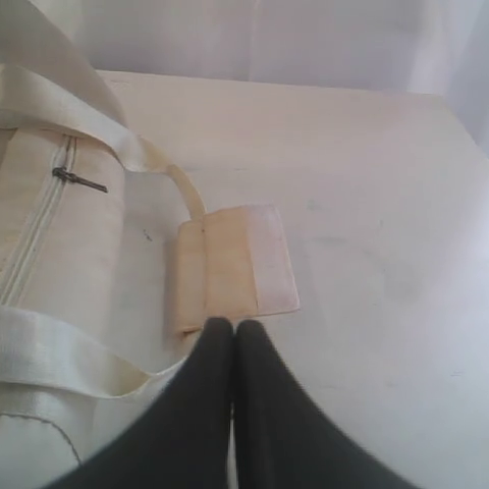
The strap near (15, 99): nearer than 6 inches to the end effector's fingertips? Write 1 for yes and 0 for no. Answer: 0
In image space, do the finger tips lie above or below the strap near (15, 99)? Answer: below
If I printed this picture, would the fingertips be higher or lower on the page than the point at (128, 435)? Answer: higher
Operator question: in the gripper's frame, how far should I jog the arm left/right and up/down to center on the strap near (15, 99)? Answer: left by 5.9 inches, up by 1.2 inches
